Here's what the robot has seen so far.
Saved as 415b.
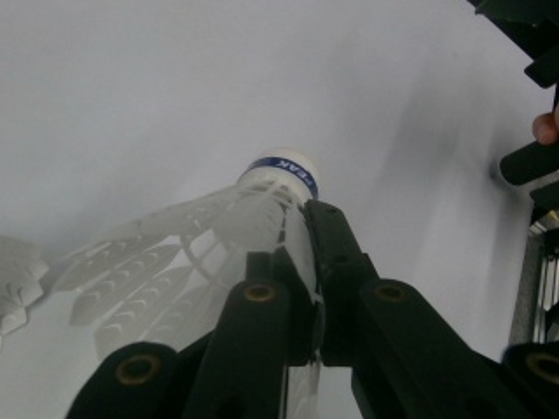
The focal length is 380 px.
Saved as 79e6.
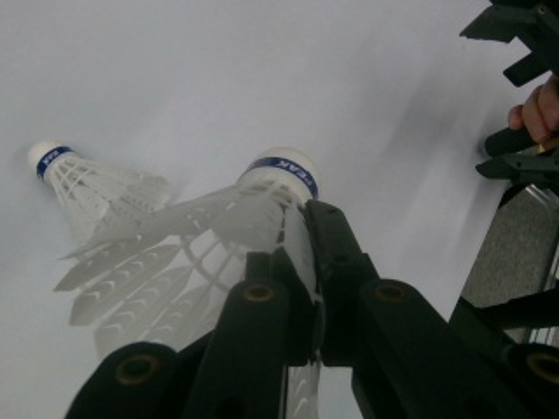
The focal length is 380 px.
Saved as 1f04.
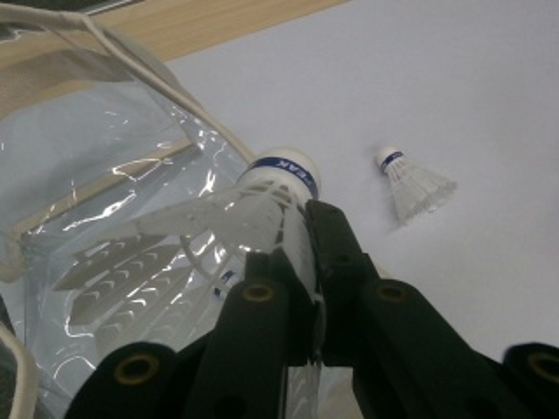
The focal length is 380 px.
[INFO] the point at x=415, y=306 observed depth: 69mm
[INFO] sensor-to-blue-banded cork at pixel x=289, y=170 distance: 151mm
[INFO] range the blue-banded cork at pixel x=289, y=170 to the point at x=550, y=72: 522mm
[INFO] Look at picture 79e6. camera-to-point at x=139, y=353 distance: 60mm
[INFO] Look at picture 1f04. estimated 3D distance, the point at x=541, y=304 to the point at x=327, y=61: 348mm
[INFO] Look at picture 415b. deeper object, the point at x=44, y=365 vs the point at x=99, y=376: the point at x=44, y=365
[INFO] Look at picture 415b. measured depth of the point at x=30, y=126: 169mm
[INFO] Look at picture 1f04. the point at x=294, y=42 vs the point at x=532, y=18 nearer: the point at x=294, y=42
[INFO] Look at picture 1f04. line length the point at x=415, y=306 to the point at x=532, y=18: 625mm
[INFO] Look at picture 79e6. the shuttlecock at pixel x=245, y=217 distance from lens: 117mm
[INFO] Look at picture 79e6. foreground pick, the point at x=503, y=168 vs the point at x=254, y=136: the point at x=503, y=168
